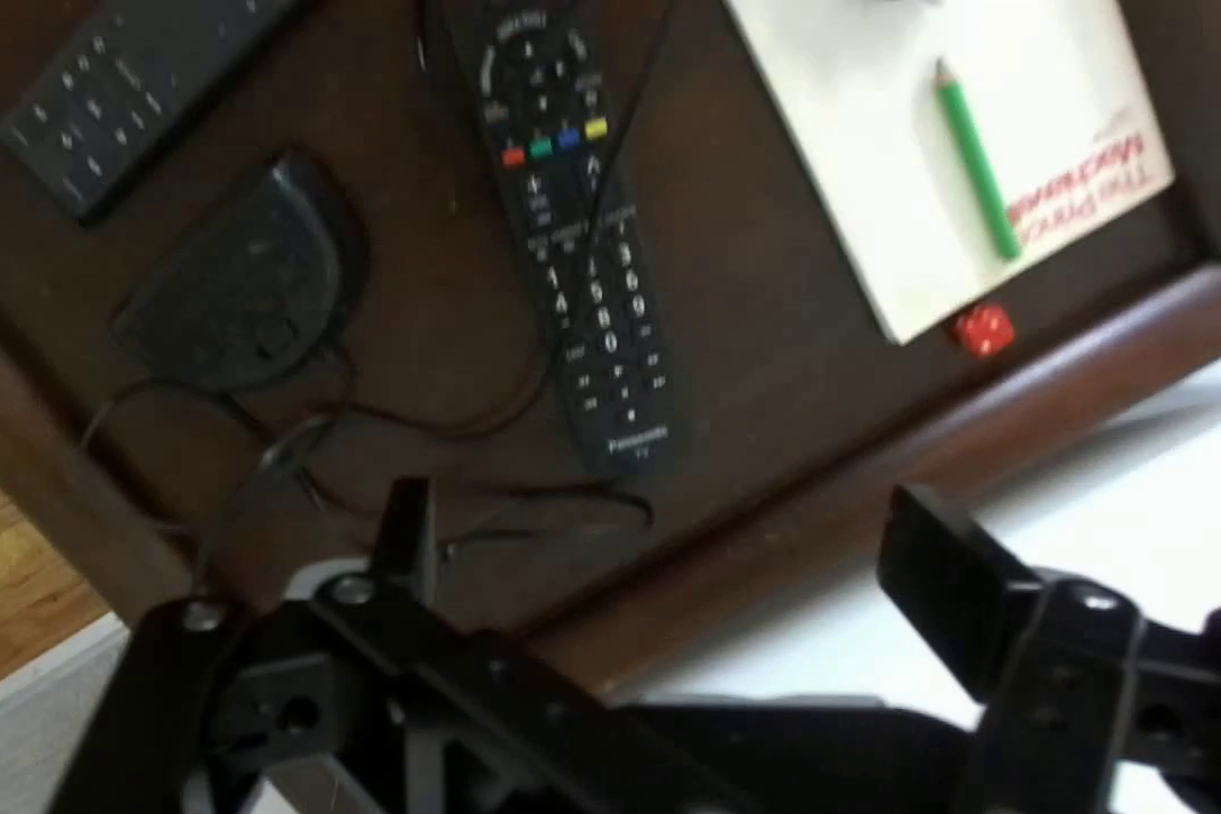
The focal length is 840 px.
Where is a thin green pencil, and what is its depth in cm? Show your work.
Location: (981, 171)
Edges: (937, 59), (1011, 261)
Span in pixels = √((1011 - 937)² + (261 - 59)²) = 215 px
Physical span ≈ 9.0 cm
Depth = focal length × physical span / span in pixels = 840 × 9.0 / 215 = 35.2 cm
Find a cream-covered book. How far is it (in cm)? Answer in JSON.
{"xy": [856, 138], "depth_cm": 33.6}
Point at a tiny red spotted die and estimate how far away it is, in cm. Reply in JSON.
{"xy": [984, 328], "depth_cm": 35.8}
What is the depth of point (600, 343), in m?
0.34
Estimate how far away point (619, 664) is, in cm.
39.7
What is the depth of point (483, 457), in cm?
38.2
